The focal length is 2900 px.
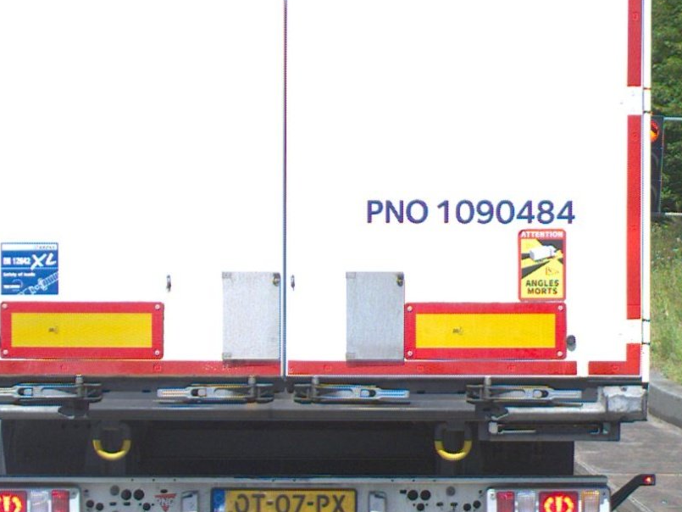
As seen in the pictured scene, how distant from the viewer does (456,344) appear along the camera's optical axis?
1002 cm

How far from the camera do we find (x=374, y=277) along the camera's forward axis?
10378mm

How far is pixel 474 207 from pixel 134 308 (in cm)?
127

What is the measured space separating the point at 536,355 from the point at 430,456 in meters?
2.04

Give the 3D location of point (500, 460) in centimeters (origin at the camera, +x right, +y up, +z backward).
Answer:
(68, -87, -1241)

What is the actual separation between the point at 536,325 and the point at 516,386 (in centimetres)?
22

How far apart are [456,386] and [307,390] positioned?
544 millimetres

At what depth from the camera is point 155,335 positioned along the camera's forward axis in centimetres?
1002

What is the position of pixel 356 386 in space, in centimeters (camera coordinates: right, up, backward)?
(5, -45, -1003)

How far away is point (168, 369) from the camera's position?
10.0 m

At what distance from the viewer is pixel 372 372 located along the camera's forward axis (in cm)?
1038

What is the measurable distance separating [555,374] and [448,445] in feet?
6.48

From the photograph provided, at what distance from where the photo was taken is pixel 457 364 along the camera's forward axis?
1002 cm

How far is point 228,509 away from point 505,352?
268 cm

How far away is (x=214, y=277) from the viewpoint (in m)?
10.5

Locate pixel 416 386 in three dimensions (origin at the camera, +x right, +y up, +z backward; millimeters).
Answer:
(260, -448, -10028)

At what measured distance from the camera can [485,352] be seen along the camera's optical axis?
10.0m

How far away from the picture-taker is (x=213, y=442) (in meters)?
11.9
